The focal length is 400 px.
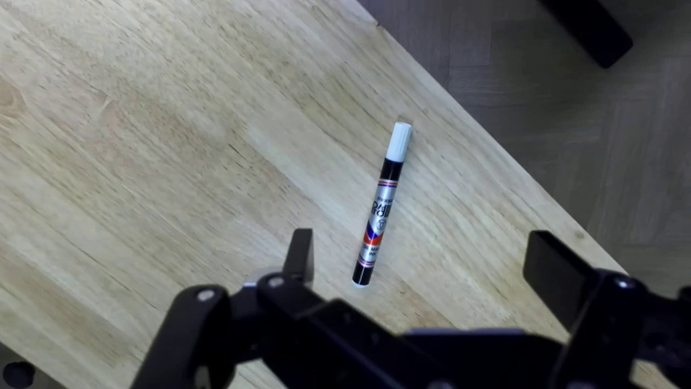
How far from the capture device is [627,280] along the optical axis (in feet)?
0.377

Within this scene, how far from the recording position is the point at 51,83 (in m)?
0.331

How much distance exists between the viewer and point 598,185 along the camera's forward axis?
1.011m

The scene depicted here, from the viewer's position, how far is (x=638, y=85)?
93.3 centimetres

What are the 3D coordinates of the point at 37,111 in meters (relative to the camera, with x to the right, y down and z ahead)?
(-0.266, -0.074, 0.340)

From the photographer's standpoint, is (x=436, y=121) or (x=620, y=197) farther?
(x=620, y=197)

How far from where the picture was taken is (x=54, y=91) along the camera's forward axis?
0.333m

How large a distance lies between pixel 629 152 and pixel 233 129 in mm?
1026

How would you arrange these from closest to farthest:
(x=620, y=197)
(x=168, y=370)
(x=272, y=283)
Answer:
(x=168, y=370) < (x=272, y=283) < (x=620, y=197)

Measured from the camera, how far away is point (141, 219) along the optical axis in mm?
365

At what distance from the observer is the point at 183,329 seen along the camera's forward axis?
0.307 ft

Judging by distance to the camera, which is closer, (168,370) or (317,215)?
(168,370)

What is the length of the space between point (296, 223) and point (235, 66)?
0.138 m

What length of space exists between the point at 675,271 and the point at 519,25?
30.72 inches

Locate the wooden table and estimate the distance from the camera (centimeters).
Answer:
[177,178], 34.6 centimeters

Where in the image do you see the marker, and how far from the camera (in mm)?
[380,208], 319 mm

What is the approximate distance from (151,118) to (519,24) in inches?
34.45

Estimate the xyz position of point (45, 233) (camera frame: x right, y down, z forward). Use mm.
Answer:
(-292, 35, 382)

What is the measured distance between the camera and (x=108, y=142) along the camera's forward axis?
0.342 m
